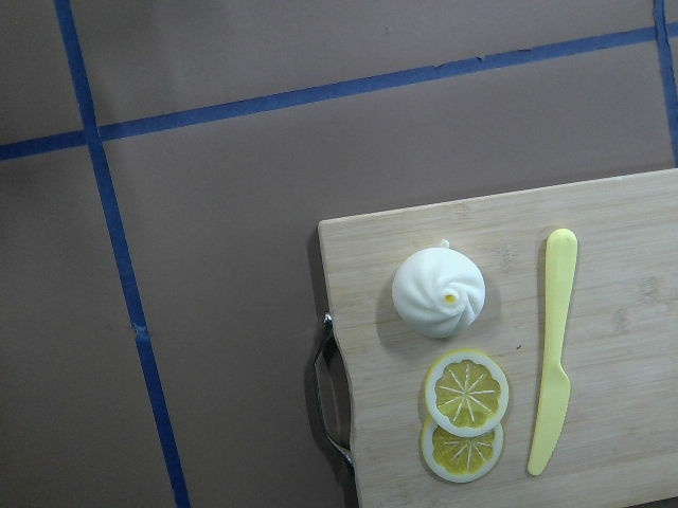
> Where along the depth axis is the spot at (606, 266), counting from the camera?
approx. 344 mm
> Along the viewing direction, how far away is the spot at (546, 412)?
approx. 348 mm
> In the actual world, the spot at (7, 122) is how far from the spot at (438, 445)?
approx. 360 mm
> Depth reading at the spot at (7, 122)?
approx. 321 mm
> Is the spot at (438, 445) in excess of 140 mm from the lens? (yes/no)
yes
> Range to the spot at (130, 268)?
approx. 332 mm
